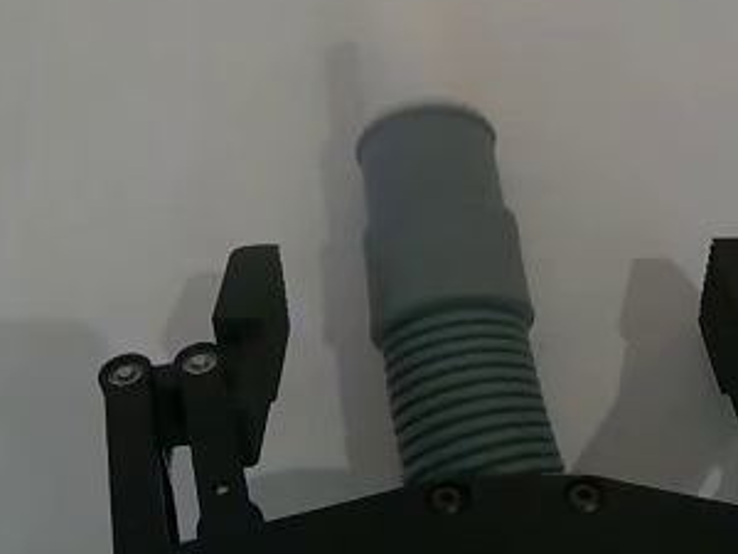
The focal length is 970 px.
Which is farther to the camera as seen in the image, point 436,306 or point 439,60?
point 439,60

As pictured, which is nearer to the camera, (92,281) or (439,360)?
(439,360)

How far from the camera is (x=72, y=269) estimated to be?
18.2 centimetres

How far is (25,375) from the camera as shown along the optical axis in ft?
0.580

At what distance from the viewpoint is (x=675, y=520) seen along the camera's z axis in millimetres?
105

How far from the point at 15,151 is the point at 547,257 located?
10.6 centimetres

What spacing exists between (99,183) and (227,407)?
0.066m

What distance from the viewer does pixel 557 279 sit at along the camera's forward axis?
165mm

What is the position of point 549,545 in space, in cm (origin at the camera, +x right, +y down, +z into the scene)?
(1.9, 2.8, 10.3)

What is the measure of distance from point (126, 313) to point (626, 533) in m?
0.103

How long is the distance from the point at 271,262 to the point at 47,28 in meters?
0.084

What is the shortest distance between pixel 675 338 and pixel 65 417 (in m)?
0.104

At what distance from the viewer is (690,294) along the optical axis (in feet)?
0.531

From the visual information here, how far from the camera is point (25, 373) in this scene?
17.7 cm

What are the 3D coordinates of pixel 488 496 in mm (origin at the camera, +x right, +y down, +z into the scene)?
(13, 24, 110)

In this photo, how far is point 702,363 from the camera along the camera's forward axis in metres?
0.158

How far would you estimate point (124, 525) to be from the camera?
0.122 m

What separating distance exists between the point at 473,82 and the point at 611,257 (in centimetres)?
4.3

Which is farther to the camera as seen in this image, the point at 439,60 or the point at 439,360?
the point at 439,60

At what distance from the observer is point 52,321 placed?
17.9 centimetres

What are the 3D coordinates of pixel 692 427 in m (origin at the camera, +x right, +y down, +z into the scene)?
(0.052, 0.024, 0.155)
